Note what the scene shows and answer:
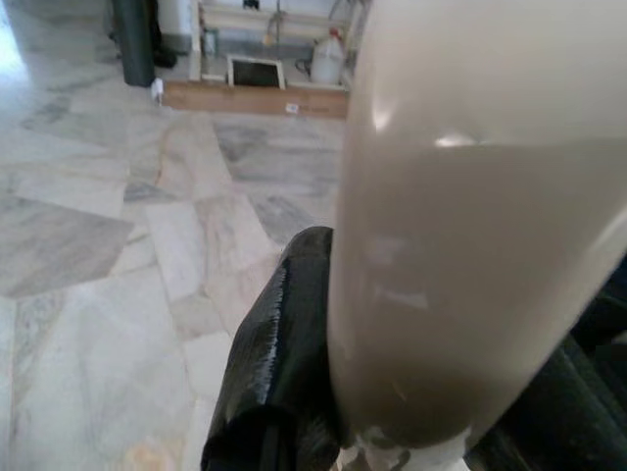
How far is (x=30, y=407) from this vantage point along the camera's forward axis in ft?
2.44

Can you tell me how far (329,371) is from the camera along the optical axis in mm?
61

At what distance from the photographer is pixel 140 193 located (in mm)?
1196

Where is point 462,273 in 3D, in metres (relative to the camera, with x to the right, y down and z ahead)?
(0.022, 0.006, 0.057)

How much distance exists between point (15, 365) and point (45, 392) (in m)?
0.09

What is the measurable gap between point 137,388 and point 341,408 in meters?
0.86

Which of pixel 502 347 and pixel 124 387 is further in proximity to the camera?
pixel 124 387

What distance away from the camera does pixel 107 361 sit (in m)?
0.82

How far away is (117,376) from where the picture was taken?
806 mm

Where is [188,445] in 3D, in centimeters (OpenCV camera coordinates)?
(-23.2, 39.7, 73.9)

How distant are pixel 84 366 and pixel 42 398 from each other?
0.08 metres

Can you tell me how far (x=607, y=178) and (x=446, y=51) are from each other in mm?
27

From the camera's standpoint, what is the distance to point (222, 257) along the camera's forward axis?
3.501ft

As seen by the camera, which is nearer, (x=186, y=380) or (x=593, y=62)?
(x=593, y=62)

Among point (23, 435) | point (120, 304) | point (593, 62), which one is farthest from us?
point (120, 304)

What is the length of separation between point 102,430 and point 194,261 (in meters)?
0.43

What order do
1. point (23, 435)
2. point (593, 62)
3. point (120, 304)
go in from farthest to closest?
point (120, 304), point (23, 435), point (593, 62)

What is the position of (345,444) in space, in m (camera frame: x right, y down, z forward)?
(0.005, 0.035, 0.066)

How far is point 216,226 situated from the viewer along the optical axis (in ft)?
3.77

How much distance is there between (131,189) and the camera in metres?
1.20

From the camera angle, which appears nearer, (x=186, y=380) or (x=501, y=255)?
(x=501, y=255)

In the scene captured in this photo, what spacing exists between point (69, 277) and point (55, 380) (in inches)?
10.13

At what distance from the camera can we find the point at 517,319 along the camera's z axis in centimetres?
6.0
